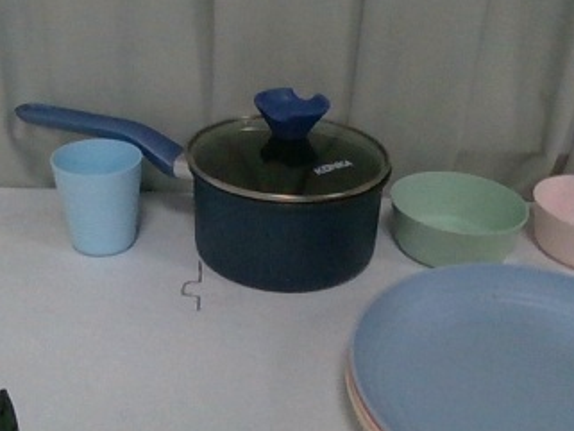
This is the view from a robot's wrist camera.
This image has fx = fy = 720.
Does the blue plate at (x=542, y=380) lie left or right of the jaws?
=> right
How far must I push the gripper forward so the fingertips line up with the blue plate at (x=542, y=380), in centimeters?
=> 29.1
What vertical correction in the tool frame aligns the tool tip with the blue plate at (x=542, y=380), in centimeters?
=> down 24.7
